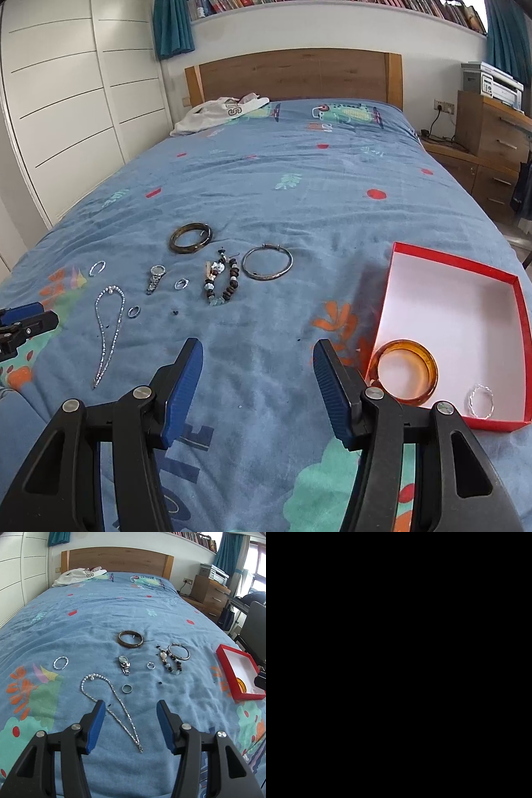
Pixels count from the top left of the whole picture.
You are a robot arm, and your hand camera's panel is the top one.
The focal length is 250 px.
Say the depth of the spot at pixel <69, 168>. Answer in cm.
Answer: 100 centimetres.
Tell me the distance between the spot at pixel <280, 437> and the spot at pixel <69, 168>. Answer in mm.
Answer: 1529 millimetres.
